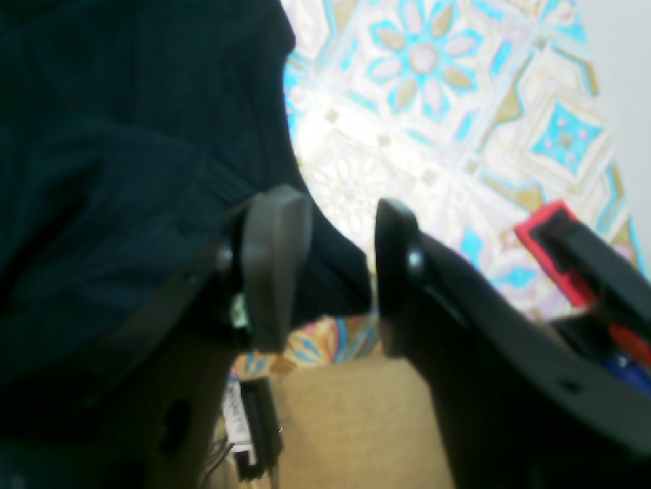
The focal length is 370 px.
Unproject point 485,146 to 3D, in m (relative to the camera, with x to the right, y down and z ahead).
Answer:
(0.089, -0.055, 0.207)

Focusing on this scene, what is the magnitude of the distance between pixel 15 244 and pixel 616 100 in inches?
14.23

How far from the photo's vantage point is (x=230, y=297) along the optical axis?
0.087m

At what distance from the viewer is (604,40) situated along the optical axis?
19.9 centimetres

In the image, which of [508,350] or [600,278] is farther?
[600,278]

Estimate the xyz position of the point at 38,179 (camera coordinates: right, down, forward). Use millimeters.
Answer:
(-178, -40, 229)

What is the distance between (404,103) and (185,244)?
154mm

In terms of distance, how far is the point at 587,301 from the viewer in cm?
19.5

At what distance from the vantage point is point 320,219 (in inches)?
8.62

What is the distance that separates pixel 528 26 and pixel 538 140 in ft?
0.207

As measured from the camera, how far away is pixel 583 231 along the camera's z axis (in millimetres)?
181

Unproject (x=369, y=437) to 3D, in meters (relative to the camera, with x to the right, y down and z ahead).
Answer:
(0.112, 0.487, 0.939)

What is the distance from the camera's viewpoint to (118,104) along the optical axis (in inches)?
9.12

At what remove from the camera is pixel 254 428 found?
920 millimetres

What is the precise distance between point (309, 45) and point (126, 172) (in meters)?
0.135

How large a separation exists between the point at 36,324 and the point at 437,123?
27.7 cm

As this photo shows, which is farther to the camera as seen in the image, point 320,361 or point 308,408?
point 308,408

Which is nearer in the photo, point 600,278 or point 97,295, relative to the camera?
point 600,278

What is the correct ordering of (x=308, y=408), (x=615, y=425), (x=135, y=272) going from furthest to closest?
1. (x=308, y=408)
2. (x=135, y=272)
3. (x=615, y=425)

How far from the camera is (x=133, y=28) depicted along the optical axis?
0.230m

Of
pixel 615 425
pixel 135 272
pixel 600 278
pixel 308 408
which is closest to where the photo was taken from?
pixel 615 425

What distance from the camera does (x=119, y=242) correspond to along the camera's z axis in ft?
0.763

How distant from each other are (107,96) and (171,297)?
8.43 inches
